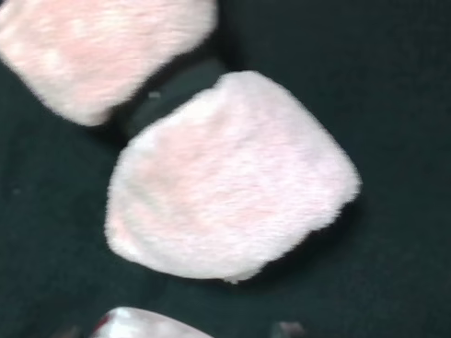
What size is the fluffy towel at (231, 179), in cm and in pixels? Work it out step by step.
Physical size ≈ 11.7 cm
Edge pixels: (121, 255), (318, 121)
Apparent size = √((318 − 121)² + (255 − 121)²) = 238 px
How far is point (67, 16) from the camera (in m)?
0.230
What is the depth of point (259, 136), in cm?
23.5
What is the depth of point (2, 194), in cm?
30.8
